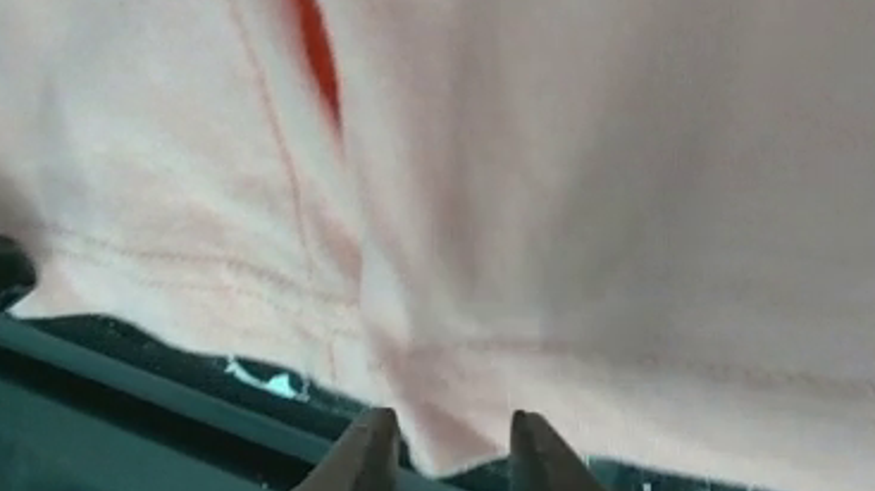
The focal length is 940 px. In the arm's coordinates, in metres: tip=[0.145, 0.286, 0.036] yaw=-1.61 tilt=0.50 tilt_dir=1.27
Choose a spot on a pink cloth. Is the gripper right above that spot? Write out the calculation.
Pink cloth: at (716, 98)
Where the gripper would land: (523, 329)
Gap right in the picture ≈ 0.026 m
Gap up in the picture ≈ 0.053 m
Picture right, in the arm's axes = (cos(yaw), sin(yaw)) = (cos(-1.61), sin(-1.61)) = (-0.039, -0.999)
Picture up, in the arm's axes = (-sin(yaw), cos(yaw)) = (0.999, -0.039)
Move = gap right × picture right + gap up × picture up = 0.026 × (-0.039, -0.999) + 0.053 × (0.999, -0.039) = (0.052, -0.028) m
New position = tip + move = (0.145, 0.286) + (0.052, -0.028) = (0.197, 0.258) m
Distance to move = √(0.052² + (-0.028)²) = 0.059 m
Lined up (within 0.02 m)? 0.059 ≥ 0.02, so no
